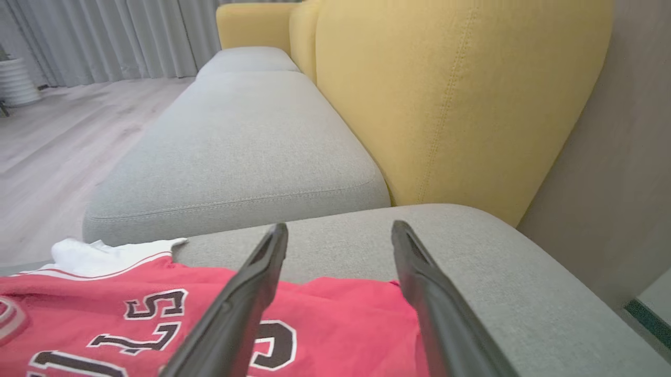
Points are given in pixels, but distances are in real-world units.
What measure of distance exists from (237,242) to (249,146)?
278 millimetres

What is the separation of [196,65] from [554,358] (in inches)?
142.55

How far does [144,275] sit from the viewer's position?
243 millimetres

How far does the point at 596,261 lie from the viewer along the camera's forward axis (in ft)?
1.53

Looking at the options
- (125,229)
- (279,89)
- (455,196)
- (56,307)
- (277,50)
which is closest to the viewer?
(56,307)

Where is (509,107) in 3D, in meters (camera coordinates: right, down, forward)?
(0.266, -0.156, 0.388)

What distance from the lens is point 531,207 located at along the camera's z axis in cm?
56.6

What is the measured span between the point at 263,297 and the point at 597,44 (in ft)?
1.86

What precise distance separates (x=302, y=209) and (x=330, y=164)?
0.11 m

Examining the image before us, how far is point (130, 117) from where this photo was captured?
1773 mm

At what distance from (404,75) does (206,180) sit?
1.285ft

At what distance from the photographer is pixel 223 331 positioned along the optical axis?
6.3 centimetres

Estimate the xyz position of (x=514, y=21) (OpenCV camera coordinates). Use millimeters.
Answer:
(232, -246, 323)

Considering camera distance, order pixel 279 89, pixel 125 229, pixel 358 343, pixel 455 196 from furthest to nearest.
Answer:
pixel 279 89 > pixel 455 196 > pixel 125 229 > pixel 358 343

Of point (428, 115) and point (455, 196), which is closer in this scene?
point (428, 115)

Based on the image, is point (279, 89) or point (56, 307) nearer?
point (56, 307)

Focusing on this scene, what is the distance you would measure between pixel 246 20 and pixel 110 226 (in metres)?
2.33

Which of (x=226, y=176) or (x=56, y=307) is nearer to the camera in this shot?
(x=56, y=307)

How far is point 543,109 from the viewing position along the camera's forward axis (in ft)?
1.31

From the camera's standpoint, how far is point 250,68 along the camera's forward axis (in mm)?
1302

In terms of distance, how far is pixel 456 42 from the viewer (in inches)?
13.73

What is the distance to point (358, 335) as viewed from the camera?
17.7 cm

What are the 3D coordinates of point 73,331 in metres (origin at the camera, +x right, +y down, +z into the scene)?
(-0.212, 0.099, 0.197)
